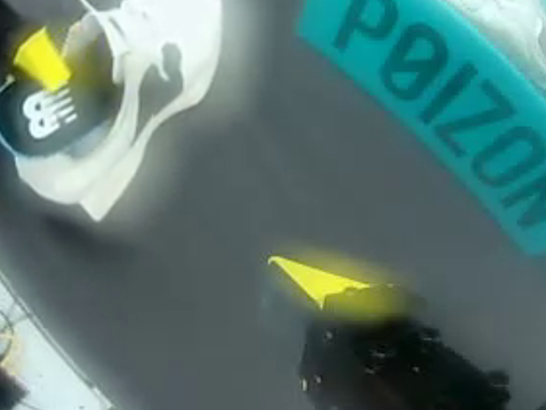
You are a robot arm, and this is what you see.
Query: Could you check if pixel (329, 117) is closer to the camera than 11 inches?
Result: No.
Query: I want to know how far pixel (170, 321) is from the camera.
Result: 13.6 inches.
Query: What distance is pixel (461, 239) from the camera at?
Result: 16.6 inches.
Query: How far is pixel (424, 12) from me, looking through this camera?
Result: 12.3 inches.
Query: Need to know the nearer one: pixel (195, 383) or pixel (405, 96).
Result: Pixel (195, 383).
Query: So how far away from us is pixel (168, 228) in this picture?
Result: 14.3 inches.
